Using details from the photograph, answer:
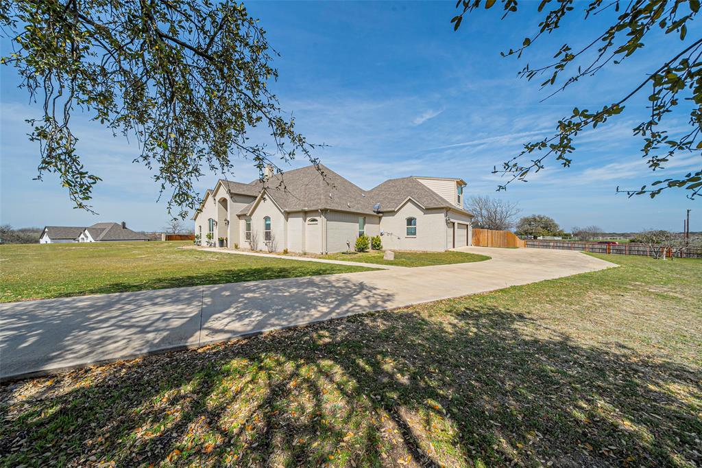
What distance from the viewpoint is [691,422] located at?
2350mm

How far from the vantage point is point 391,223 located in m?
21.9

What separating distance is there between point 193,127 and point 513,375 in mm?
6043

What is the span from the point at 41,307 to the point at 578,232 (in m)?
64.5

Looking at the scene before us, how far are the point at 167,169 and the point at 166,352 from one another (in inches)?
112

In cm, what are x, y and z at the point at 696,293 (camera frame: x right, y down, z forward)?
(1008, 173, 739)

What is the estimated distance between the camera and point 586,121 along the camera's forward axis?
6.73ft

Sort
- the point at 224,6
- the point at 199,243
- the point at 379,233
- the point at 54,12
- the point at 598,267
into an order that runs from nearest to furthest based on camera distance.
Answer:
1. the point at 54,12
2. the point at 224,6
3. the point at 598,267
4. the point at 379,233
5. the point at 199,243

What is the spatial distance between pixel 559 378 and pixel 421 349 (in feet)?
5.20

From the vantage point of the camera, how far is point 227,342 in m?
3.83

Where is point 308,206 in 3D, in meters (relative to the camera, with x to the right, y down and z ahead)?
(-2.94, -1.89, 17.66)

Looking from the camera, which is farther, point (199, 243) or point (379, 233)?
point (199, 243)

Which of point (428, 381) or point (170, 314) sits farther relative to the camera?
point (170, 314)

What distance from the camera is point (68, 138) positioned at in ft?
10.9

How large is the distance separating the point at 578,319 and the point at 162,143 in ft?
26.0

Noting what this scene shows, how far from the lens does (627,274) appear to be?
10867 millimetres

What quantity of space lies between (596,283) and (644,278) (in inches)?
130

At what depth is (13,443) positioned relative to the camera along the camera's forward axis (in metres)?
2.02

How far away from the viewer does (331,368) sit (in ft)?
10.2

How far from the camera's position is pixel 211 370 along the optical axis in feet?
9.98

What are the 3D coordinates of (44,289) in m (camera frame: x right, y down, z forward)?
(-8.03, 1.47, 6.64)

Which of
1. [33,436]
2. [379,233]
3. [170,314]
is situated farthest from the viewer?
[379,233]

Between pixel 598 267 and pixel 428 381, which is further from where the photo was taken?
pixel 598 267
